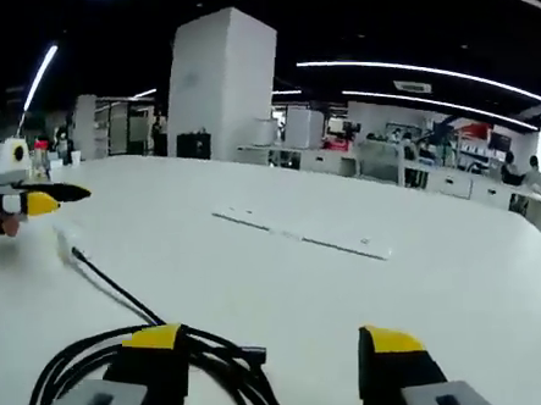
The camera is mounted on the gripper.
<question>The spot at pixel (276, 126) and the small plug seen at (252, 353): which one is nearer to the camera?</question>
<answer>The small plug seen at (252, 353), it seems.</answer>
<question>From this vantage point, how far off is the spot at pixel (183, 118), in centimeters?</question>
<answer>Roughly 322.1cm from the viewpoint.</answer>
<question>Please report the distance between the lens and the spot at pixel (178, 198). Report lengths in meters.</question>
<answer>Roughly 0.558m from the viewpoint.</answer>
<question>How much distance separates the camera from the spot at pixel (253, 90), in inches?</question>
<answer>It's roughly 127.1in from the lens.</answer>
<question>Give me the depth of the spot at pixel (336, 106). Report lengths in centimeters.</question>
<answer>Approximately 534.1cm.</answer>
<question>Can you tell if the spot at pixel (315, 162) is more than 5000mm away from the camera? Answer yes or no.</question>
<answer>No</answer>
